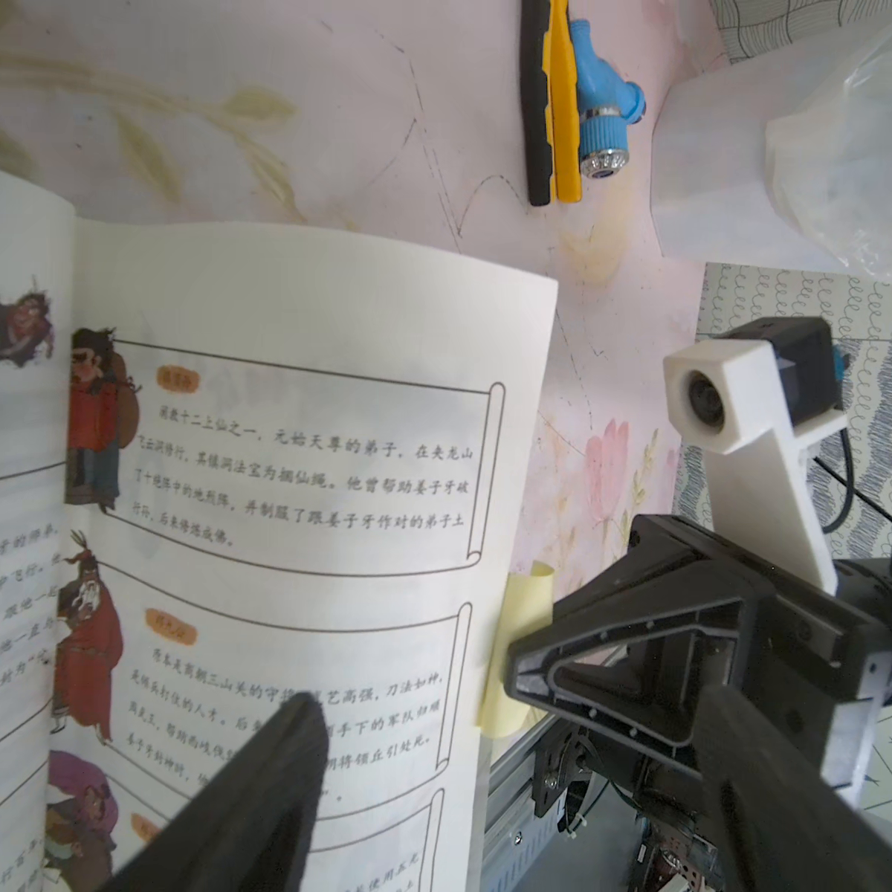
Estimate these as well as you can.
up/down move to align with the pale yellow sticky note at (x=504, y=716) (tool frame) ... 0.07m down
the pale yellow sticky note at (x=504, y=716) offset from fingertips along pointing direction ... 0.05m
